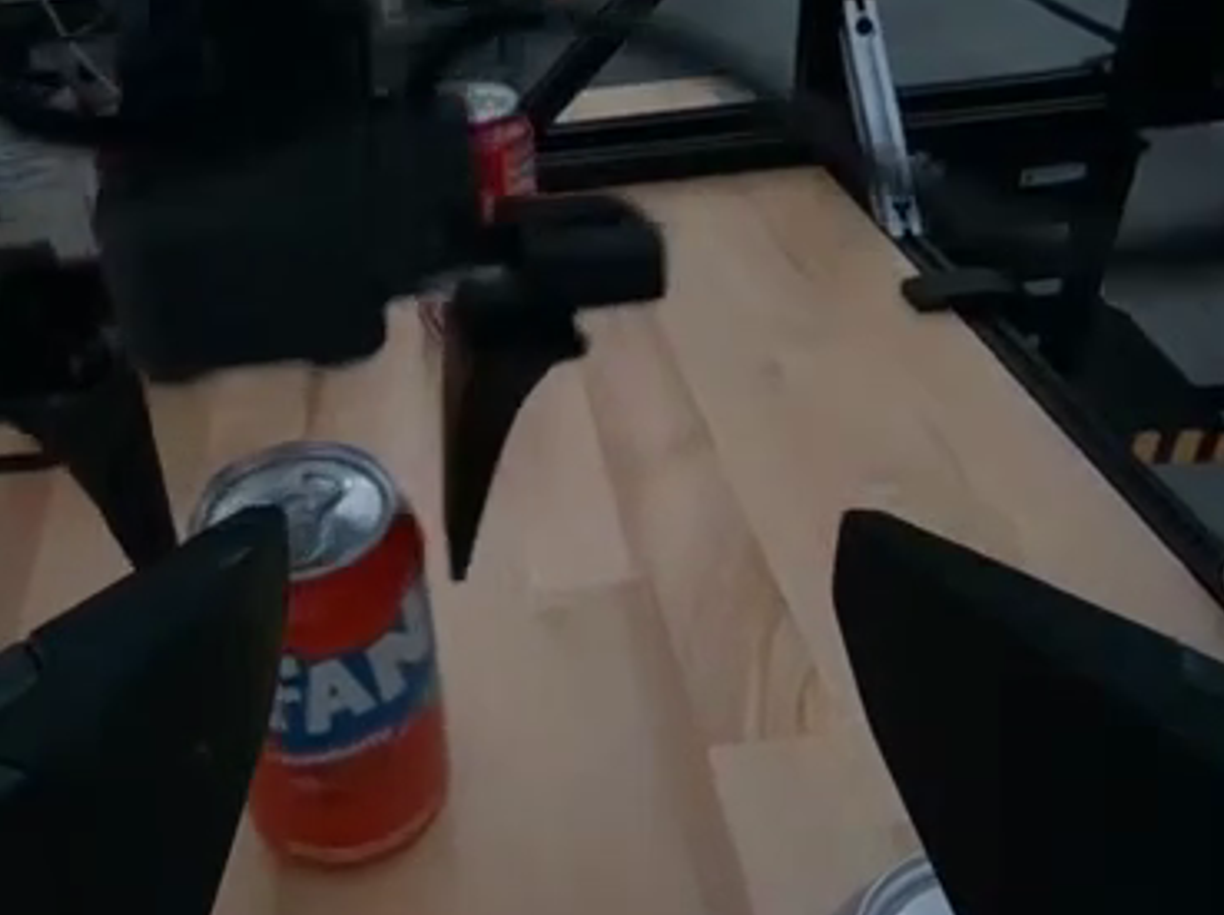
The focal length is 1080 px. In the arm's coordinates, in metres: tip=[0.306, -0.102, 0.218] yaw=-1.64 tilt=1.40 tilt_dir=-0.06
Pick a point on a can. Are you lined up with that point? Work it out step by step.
Can: pixel (326, 651)
Spot straight below the gripper: below the picture
Gap right in the picture ≈ -0.055 m
Gap up in the picture ≈ 0.110 m
Picture right, in the arm's axes = (cos(yaw), sin(yaw)) = (cos(-1.64), sin(-1.64)) = (-0.069, -0.998)
Picture up, in the arm's axes = (-sin(yaw), cos(yaw)) = (0.998, -0.069)
Move = gap right * picture right + gap up * picture up = -0.055 * (-0.069, -0.998) + 0.110 * (0.998, -0.069) = (0.114, 0.047) m
Target = tip + move = (0.306, -0.102) + (0.114, 0.047) = (0.420, -0.055) m
Length of the move = sqrt(0.114^2 + 0.047^2) = 0.123 m
Lined up (within 0.02 m)? 0.123 >= 0.02, so no
